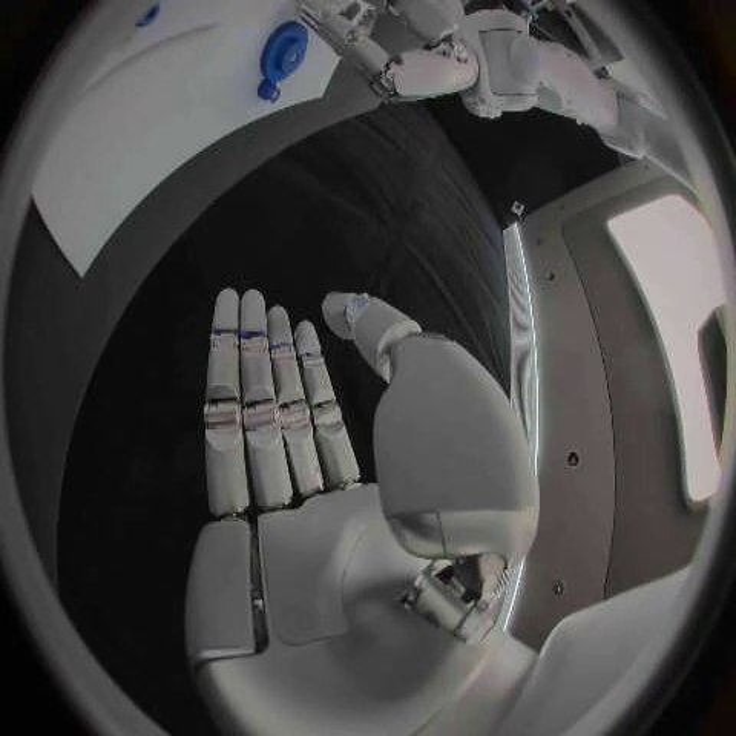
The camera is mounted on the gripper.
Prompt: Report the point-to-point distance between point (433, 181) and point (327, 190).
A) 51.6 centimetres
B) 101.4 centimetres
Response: B)

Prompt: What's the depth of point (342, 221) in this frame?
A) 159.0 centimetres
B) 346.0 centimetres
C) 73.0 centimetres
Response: C)

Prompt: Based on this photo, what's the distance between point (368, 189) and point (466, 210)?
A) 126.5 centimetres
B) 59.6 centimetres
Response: A)

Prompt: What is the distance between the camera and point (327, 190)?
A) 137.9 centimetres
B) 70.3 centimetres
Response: B)

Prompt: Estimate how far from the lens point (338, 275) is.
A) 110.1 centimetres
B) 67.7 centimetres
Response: B)

